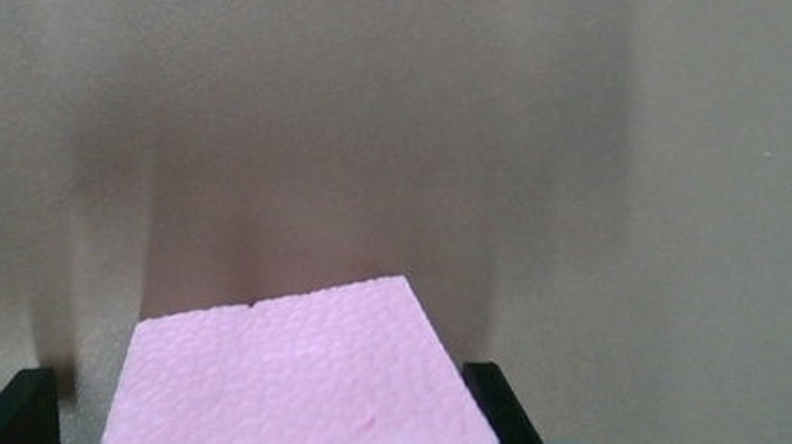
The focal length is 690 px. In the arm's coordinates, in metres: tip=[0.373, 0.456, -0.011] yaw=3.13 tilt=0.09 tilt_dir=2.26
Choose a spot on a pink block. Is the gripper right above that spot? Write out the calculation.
Pink block: at (288, 418)
Where the gripper would land: (260, 376)
Offset right in the picture ~ 0.006 m
Offset up in the picture ~ 0.022 m, after correcting for the viewing angle (in raw pixels, the point is below the landing spot)
Picture right, in the arm's axes = (cos(yaw), sin(yaw)) = (cos(3.13), sin(3.13)) = (-1.000, 0.012)
Picture up, in the arm's axes = (-sin(yaw), cos(yaw)) = (-0.012, -1.000)
Move = offset right * picture right + offset up * picture up = 0.006 * (-1.000, 0.012) + 0.022 * (-0.012, -1.000) = (-0.006, -0.022) m
New position = tip + move = (0.373, 0.456) + (-0.006, -0.022) = (0.367, 0.434) m
Distance to move = sqrt((-0.006)**2 + (-0.022)**2) = 0.023 m
Lined up (within 0.02 m)? 0.023 >= 0.02, so no
